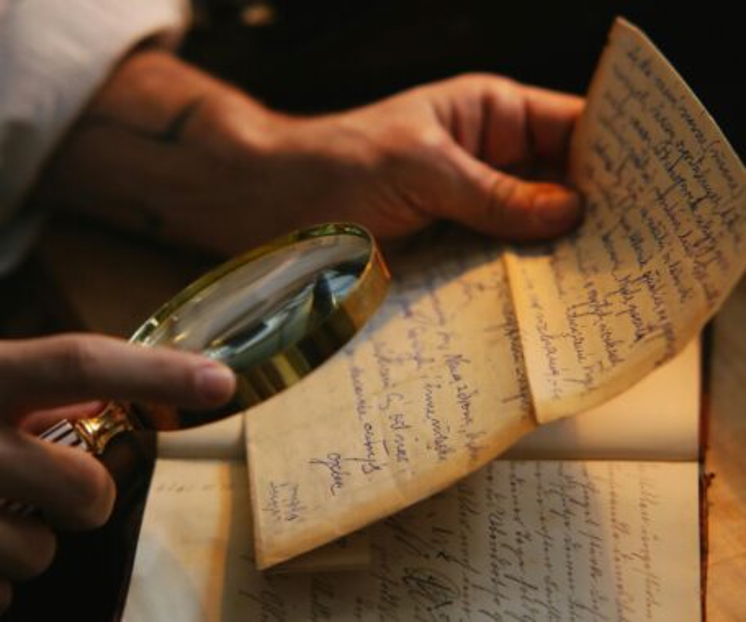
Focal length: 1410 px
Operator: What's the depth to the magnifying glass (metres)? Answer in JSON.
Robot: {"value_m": 0.407}
